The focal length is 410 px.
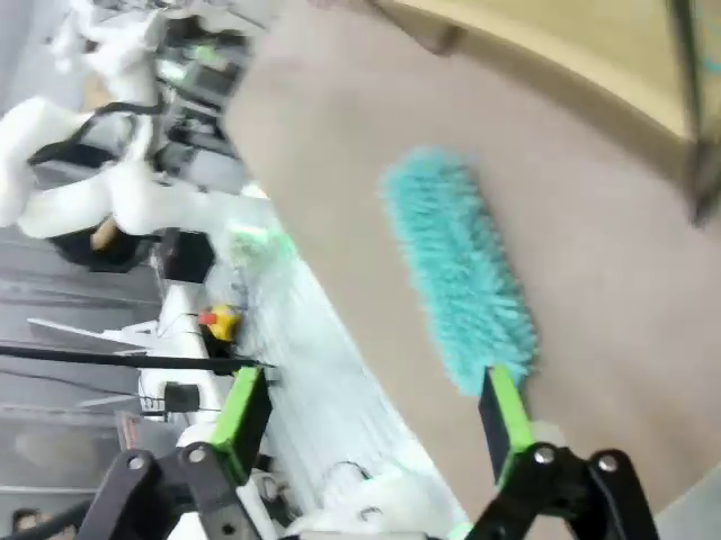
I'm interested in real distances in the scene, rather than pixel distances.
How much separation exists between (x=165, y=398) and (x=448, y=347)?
0.854m

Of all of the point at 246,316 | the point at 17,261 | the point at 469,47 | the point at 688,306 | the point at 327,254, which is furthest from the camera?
the point at 17,261

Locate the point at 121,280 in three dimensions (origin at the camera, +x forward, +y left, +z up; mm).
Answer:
(3878, 2567, -33)

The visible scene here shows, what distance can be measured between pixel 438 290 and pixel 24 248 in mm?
4479

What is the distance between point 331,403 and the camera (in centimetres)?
79.6

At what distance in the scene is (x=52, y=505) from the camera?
5.583 ft

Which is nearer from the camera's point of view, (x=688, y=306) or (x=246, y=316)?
(x=688, y=306)

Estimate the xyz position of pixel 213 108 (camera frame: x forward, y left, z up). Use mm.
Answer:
(2519, 1005, 1166)

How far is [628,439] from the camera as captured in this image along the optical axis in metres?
0.302

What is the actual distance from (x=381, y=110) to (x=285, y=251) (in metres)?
0.484

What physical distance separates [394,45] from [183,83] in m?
1.790

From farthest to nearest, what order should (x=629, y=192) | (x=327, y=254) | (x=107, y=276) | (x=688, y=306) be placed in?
(x=107, y=276) → (x=327, y=254) → (x=629, y=192) → (x=688, y=306)

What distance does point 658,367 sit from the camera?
0.293 metres

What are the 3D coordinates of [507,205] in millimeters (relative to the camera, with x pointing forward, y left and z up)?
(428, -165, 80)

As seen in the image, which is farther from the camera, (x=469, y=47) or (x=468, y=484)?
(x=469, y=47)

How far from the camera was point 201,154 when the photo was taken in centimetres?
230.1

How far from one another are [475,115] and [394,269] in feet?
0.744

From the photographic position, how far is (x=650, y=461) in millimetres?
280

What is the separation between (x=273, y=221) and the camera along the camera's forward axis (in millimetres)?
1014

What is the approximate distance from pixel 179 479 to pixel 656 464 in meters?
0.390

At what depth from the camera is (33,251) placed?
3250 mm

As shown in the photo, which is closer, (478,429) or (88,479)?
(478,429)

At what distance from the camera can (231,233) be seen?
3.256 ft
